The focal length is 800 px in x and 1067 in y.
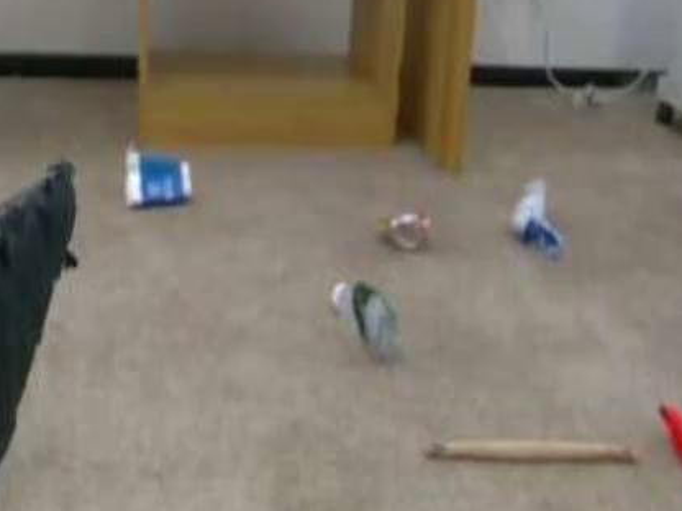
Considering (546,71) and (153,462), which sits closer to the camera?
(153,462)

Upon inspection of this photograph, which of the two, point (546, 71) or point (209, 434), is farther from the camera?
point (546, 71)

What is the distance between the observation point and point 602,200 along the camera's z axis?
1651 millimetres

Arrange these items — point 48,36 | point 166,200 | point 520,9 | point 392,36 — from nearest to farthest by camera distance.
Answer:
point 166,200, point 392,36, point 48,36, point 520,9

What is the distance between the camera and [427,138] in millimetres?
1803

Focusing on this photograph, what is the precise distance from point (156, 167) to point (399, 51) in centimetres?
61.8

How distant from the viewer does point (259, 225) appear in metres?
1.406

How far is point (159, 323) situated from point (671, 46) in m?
1.972

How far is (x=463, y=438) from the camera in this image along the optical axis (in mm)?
964

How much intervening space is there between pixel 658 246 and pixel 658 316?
0.261 m

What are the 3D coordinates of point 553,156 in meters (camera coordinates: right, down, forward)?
(0.501, -0.178, 1.861)

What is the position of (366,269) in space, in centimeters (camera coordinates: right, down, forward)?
(4.0, 1.6, 130.2)

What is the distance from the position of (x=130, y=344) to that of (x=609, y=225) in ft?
3.148

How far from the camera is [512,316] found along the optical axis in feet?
3.985

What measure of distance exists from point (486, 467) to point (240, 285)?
0.466 m

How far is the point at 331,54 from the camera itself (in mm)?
2105

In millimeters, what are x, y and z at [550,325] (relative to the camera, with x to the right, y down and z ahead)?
(318, 79, 1207)

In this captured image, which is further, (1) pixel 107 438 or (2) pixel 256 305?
(2) pixel 256 305

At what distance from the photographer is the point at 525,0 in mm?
2323

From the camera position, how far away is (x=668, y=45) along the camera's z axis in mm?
2475

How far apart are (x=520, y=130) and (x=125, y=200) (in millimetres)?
1042

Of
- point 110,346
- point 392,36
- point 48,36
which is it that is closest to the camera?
point 110,346

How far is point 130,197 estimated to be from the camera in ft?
4.623
